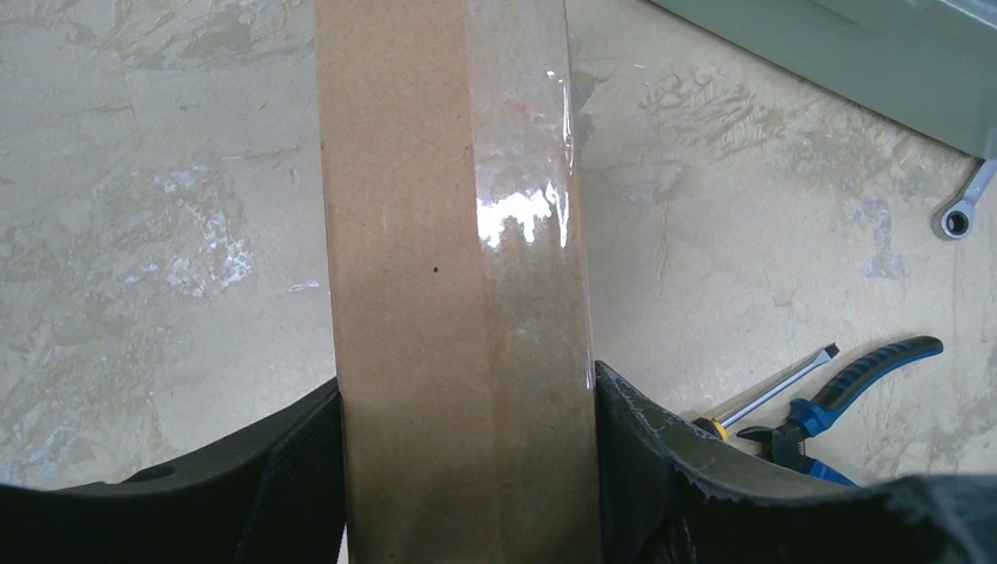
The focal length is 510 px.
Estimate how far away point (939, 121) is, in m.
0.309
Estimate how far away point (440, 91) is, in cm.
11.4
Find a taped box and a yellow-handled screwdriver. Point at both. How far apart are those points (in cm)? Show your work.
Taped box: pixel (453, 270), depth ≈ 11.3 cm
Yellow-handled screwdriver: pixel (770, 394), depth ≈ 31.6 cm
Gap across the image ≈ 19.2 cm
Depth gap = 31.6 − 11.3 = 20.3 cm
Total distance = √(gap across the image² + depth gap²) = √(19.2² + 20.3²) = 27.9 cm
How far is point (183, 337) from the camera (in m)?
0.283
